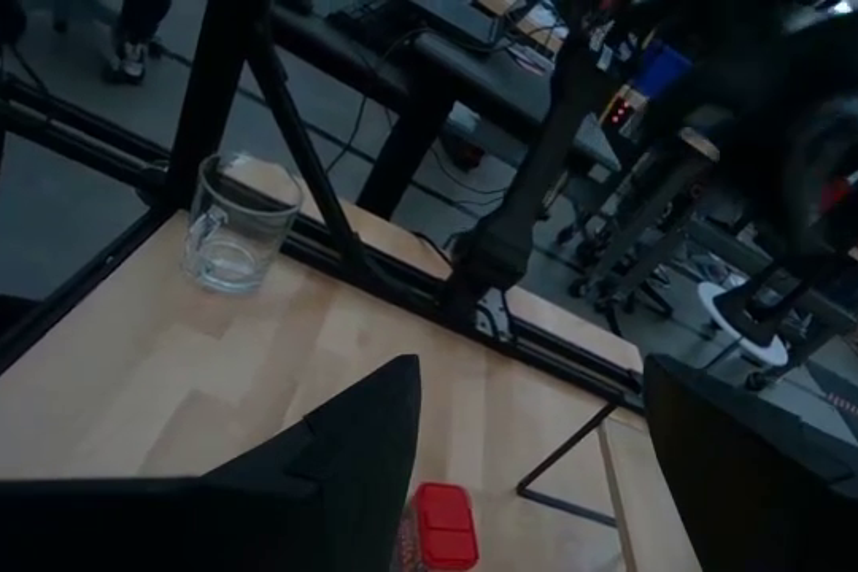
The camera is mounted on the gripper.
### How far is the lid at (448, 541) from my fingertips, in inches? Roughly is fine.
13 in.

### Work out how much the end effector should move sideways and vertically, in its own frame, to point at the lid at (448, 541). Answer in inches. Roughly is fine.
Left 1 in, down 10 in.

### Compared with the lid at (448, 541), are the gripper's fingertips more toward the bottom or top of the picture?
Top.

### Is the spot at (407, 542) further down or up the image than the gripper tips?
Down.

